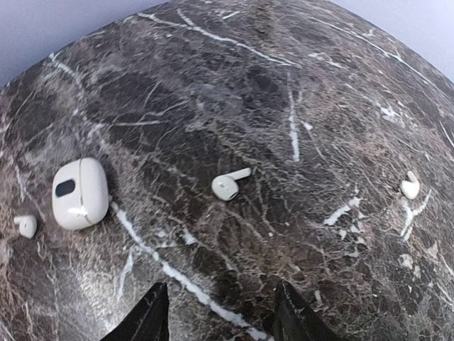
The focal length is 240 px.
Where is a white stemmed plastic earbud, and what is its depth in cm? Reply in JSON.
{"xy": [224, 187], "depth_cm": 16.3}
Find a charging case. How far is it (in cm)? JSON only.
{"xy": [79, 186], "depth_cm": 14.9}
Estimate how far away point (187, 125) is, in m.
0.205
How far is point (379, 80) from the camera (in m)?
0.249
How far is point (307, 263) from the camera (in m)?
0.147
